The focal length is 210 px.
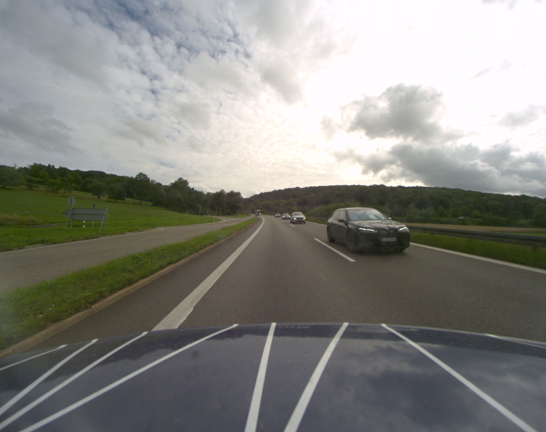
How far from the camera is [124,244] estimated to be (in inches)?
488

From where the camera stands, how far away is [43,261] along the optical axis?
811 cm

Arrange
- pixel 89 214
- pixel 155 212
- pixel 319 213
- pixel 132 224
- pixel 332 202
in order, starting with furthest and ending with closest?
pixel 155 212, pixel 319 213, pixel 332 202, pixel 132 224, pixel 89 214

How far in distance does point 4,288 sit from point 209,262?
484cm

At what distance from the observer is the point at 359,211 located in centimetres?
2737

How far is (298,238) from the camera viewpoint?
542 inches

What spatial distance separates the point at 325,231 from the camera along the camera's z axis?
450 inches

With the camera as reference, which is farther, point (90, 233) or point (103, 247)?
point (90, 233)

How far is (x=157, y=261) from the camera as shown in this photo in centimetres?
660

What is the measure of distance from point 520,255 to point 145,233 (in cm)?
2180

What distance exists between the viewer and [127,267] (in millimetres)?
5711

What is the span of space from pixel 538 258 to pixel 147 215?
53779 mm

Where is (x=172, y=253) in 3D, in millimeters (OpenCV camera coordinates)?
(-3539, 1325, 7554)

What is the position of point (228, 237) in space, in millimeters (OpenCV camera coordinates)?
(-2893, 1428, 13953)

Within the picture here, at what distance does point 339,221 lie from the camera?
433 inches

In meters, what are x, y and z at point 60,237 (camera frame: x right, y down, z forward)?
(-12.83, 1.29, 13.00)

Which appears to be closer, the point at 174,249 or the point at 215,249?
the point at 174,249

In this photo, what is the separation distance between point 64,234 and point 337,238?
17584 millimetres

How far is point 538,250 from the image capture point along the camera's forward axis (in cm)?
565

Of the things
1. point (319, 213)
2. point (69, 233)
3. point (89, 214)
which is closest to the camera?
point (69, 233)

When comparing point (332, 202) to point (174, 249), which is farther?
point (332, 202)

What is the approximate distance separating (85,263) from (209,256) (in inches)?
165

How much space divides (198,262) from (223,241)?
4.56m
